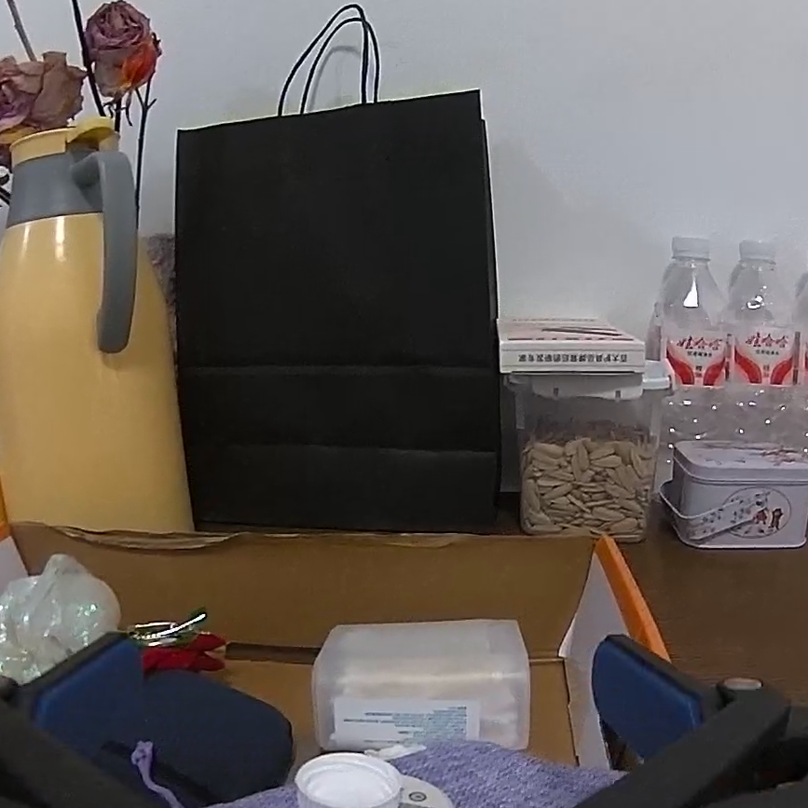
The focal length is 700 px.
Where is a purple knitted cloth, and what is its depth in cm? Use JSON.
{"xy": [490, 783], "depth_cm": 19.5}
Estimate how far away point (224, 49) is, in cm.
56.7
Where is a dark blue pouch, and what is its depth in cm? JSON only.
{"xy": [201, 727], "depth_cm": 24.5}
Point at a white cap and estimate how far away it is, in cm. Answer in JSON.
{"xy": [348, 789], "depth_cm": 18.3}
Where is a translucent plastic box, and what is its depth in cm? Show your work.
Pixel: (425, 690)
Edges: (311, 684), (530, 684)
Size in the image = 530 - 311 = 219 px
Real size: about 8.5 cm
Depth = focal length * real size / size in the image = 700 * 8.5 / 219 = 27.2 cm
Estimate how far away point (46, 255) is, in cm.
39.9
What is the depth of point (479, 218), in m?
0.454
